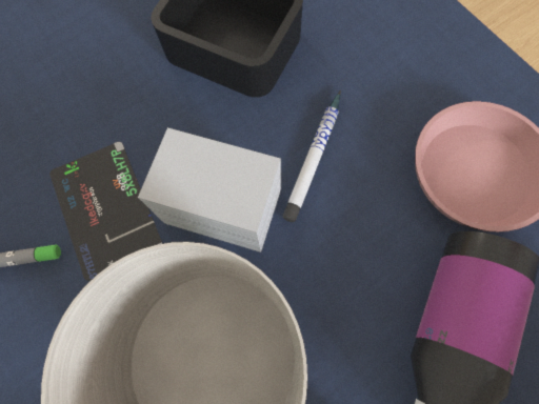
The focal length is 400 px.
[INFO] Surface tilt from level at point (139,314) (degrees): 90°
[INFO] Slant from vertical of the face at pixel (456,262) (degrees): 30°
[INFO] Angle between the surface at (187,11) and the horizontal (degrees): 89°
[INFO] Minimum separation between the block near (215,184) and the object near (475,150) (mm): 88 mm
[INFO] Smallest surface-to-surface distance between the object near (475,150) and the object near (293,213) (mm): 58 mm
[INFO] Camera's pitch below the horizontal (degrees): 72°
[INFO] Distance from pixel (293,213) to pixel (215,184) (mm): 63 mm
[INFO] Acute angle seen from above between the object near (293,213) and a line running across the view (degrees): 68°
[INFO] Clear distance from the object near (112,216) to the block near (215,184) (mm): 6 mm
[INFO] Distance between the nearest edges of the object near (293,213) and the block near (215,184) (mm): 7 mm
